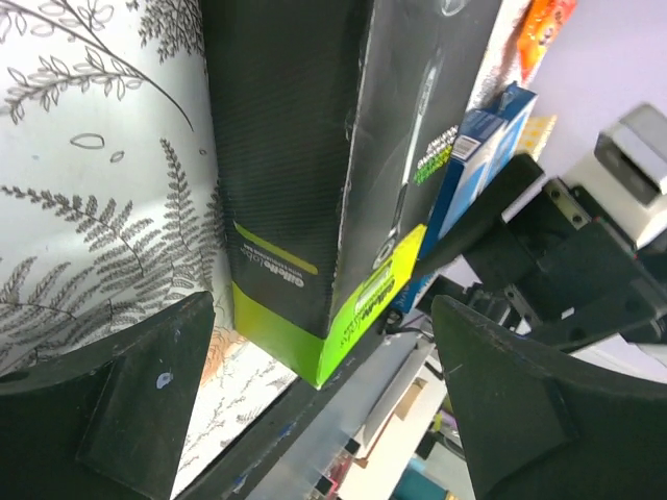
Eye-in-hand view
1. I need the approach-axis distance from the fingertips to the orange packet. (in centimetres)
Roughly 34.0 cm ahead of the tips.
2. From fingertips to the box @ 335,94, what's the distance, in centimetres?
Close to 7.6 cm.
3. What direction, left or right, puts the gripper in line with the orange packet?
I'd say right.
